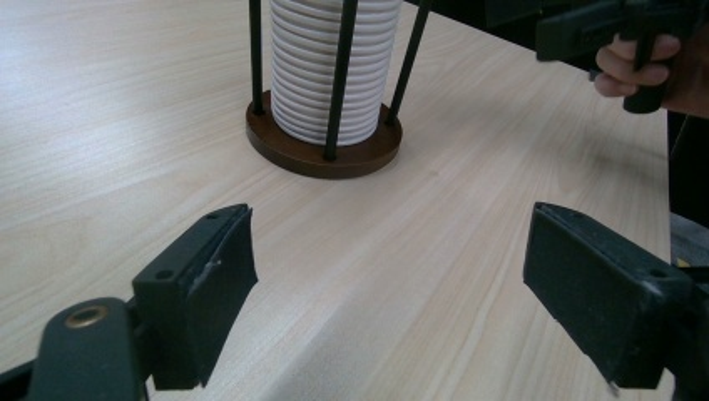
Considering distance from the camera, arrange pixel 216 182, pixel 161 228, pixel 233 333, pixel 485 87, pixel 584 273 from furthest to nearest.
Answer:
pixel 485 87, pixel 216 182, pixel 161 228, pixel 233 333, pixel 584 273

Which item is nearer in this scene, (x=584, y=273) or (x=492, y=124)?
(x=584, y=273)

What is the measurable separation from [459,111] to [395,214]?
164mm

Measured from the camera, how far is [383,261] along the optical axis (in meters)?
0.184

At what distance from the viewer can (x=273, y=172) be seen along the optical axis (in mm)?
217

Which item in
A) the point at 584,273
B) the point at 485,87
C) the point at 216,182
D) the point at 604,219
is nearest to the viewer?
the point at 584,273

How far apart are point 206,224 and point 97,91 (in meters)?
0.233

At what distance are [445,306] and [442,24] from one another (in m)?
0.487

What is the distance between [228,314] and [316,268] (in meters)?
0.094

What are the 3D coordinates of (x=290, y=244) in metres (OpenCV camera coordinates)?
(-0.032, 0.022, 0.180)

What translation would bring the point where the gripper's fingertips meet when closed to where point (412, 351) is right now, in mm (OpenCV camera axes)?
(14, 56, 38)

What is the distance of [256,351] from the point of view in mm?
139

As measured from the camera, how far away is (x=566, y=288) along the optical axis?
0.259 feet

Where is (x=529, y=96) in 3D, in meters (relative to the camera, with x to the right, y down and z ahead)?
(0.189, -0.114, 0.391)

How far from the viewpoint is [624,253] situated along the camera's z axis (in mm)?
69

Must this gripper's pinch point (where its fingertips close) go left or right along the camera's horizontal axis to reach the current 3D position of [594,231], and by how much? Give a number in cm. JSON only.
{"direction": "right", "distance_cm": 4.1}

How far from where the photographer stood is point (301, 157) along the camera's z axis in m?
0.215

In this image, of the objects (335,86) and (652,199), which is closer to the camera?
(335,86)

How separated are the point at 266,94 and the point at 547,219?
0.222 meters

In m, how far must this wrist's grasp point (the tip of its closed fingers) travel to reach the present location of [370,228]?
0.086

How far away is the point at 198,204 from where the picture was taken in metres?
0.188

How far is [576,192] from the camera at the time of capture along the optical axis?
0.874ft

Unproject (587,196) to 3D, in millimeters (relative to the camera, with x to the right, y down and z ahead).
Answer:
(172, -3, 266)

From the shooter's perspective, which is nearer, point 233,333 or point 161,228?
point 233,333

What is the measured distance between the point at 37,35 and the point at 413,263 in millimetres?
338

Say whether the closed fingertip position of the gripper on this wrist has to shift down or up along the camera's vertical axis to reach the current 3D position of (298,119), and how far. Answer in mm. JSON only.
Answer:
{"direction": "up", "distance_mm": 56}

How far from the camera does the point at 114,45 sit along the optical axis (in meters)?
0.297
